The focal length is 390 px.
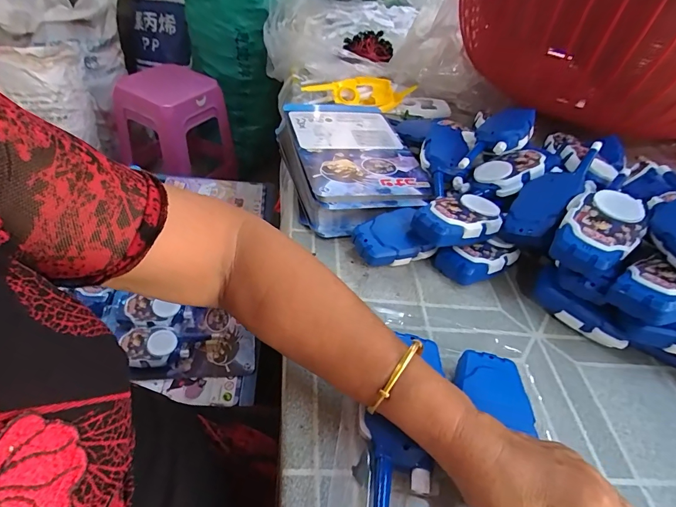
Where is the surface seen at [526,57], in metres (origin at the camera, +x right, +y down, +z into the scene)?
(0.369, -0.386, 0.795)

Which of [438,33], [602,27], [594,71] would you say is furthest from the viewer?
[438,33]

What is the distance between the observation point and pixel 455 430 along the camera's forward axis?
25.3 centimetres

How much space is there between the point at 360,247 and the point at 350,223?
0.049 m

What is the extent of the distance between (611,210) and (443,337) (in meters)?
0.204

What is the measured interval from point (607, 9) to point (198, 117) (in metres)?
1.167

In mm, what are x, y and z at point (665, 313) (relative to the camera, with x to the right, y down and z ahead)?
(272, 50, 344)

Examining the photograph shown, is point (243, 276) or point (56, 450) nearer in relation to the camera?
point (56, 450)

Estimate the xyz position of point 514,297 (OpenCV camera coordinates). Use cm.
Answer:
(20.2, 5.1, 46.5)

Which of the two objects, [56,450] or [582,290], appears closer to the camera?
[56,450]

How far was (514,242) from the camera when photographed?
0.465m

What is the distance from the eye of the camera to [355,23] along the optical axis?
3.763 feet

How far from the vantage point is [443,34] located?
2.900 ft

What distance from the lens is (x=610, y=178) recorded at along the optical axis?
1.559 ft

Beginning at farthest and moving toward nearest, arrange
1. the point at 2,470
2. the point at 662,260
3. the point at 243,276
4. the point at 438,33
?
the point at 438,33, the point at 662,260, the point at 243,276, the point at 2,470

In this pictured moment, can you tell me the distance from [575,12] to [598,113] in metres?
0.162

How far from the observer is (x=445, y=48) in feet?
2.732

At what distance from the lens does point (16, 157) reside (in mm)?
182

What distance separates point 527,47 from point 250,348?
779mm

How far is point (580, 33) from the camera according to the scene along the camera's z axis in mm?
654

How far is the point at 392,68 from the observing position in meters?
0.792

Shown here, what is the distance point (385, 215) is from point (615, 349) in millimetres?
276

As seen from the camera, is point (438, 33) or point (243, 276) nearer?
point (243, 276)
